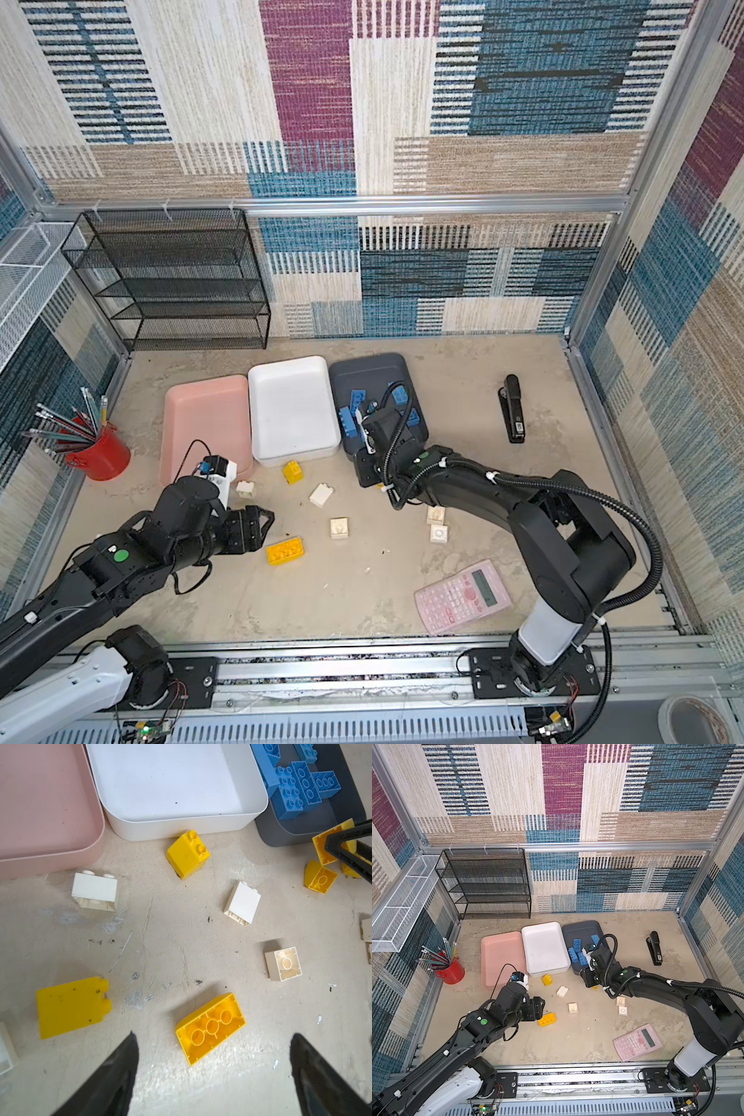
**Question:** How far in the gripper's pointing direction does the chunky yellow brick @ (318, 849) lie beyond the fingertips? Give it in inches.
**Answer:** 7.3 inches ahead.

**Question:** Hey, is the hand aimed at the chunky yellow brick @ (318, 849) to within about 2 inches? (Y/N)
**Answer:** N

